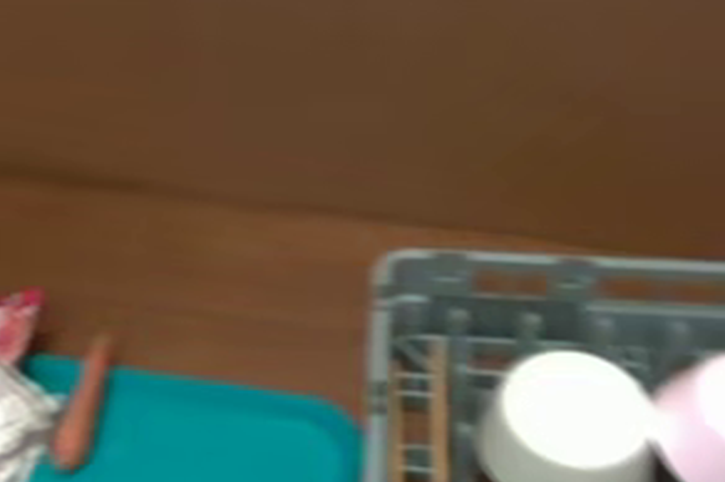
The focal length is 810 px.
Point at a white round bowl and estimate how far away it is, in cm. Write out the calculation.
Position in the image: (569, 416)
Edges: (477, 436), (649, 436)
Apparent size = 649 - 477 = 172 px
Real size: about 10.7 cm
Distance from the camera = focal length * real size / apparent size = 810 * 10.7 / 172 = 50.4 cm
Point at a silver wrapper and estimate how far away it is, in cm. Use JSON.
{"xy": [13, 426], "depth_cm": 60.0}
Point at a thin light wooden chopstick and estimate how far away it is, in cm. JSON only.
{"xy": [438, 351], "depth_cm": 65.1}
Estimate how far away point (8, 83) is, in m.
0.800
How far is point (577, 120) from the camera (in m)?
0.682
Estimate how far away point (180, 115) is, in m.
0.775
